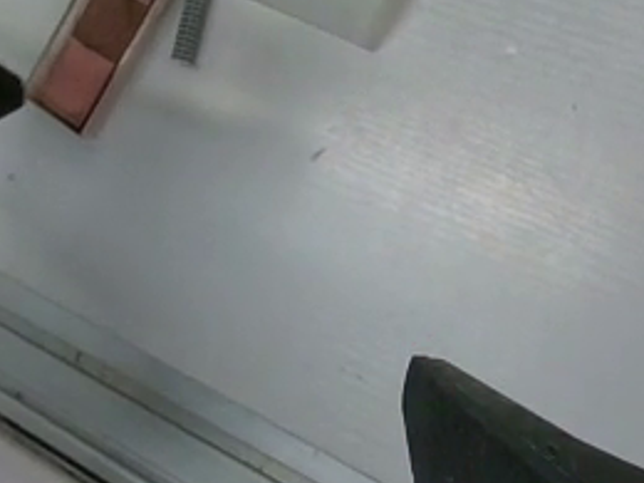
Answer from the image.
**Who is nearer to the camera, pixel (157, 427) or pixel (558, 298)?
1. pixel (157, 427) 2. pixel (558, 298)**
2.

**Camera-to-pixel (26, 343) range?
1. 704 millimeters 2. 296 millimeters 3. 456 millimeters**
3.

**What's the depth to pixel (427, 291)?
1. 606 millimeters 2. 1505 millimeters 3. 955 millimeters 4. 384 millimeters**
4.

